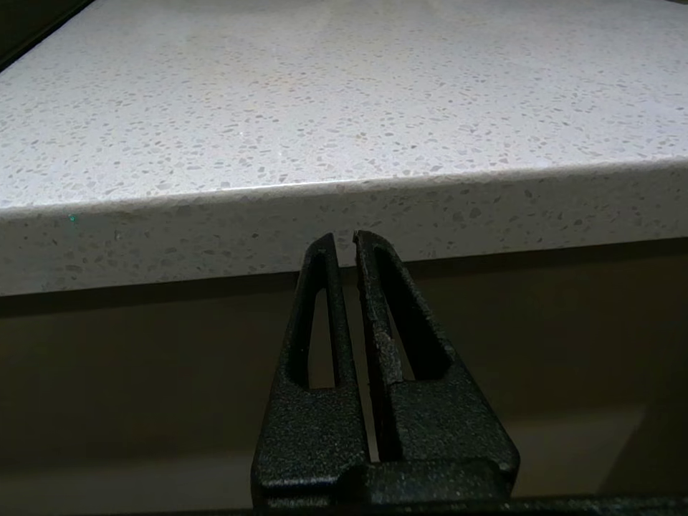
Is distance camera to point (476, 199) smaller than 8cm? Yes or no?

No.

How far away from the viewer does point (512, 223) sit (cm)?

Around 19.3cm.

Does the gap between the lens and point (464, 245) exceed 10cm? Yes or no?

Yes.

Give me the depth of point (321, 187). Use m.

Around 0.168m.

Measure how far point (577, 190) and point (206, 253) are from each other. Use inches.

Around 5.9in.

